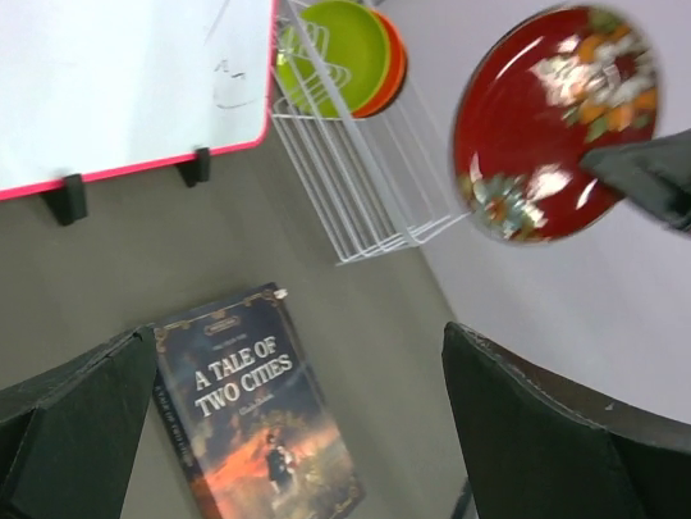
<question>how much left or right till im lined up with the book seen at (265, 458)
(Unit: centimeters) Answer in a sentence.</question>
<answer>The arm's lateral step to align the jaws with the book seen at (265, 458) is 2.3 cm to the left.</answer>
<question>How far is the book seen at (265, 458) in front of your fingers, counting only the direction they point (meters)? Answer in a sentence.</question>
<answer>Looking down the gripper's axis, the fingertips are behind the book seen at (265, 458) by 0.056 m.</answer>
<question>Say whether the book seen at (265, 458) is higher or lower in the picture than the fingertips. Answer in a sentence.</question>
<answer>The book seen at (265, 458) is lower in the picture.</answer>
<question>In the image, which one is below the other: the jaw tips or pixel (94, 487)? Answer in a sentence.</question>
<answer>Pixel (94, 487) appears below the jaw tips in the image.</answer>
